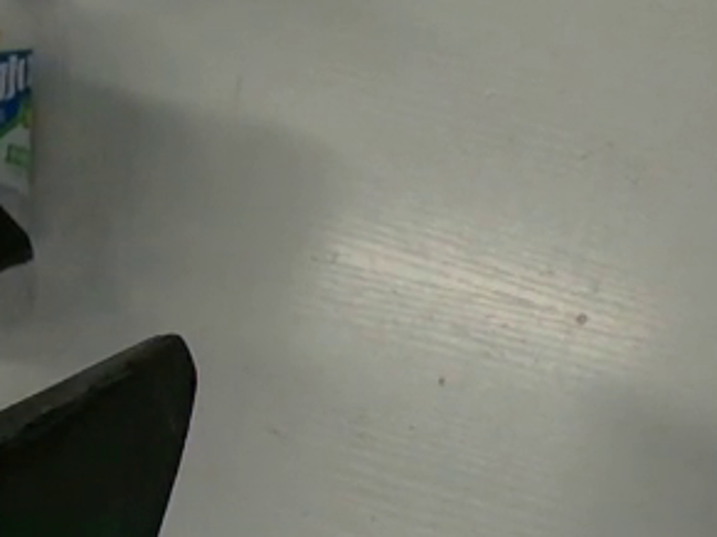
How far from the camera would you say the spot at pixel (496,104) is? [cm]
I'd estimate 40.2 cm.

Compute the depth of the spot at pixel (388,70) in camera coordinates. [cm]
Roughly 42.3 cm from the viewpoint.

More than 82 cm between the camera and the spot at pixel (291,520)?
no

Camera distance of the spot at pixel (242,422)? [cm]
Close to 43.1 cm.

